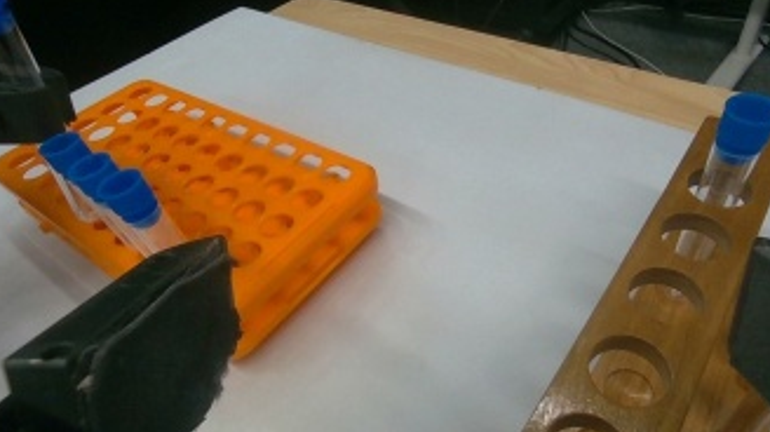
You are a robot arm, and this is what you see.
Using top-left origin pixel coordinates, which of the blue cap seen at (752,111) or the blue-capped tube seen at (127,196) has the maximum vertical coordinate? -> the blue-capped tube
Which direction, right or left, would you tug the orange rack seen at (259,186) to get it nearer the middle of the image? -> right
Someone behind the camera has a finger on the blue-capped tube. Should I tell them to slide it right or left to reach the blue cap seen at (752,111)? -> right
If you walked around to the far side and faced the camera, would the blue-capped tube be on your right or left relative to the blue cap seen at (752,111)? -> right
